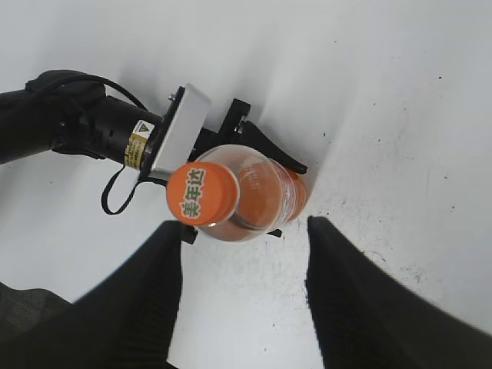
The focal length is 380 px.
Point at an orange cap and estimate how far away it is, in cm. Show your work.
Pixel: (202, 188)
Edge pixels: (167, 194), (238, 194)
Size in pixels = 238 - 167 = 71 px
Actual size ≈ 3.3 cm
Distance from the camera = focal length * actual size / size in pixels = 380 * 3.3 / 71 = 17.7 cm
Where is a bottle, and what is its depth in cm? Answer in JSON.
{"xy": [234, 194], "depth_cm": 17.5}
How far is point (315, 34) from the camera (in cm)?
39.8
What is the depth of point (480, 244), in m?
0.349
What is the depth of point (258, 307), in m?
0.400
